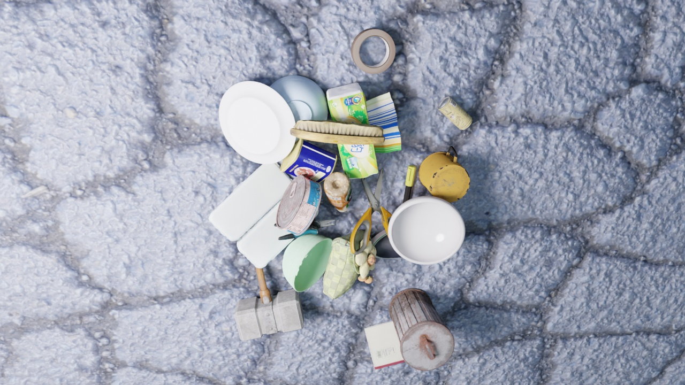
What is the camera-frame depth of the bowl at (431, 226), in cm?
116.0
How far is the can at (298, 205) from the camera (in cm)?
109.9
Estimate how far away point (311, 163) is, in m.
1.081
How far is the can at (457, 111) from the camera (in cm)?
114.2
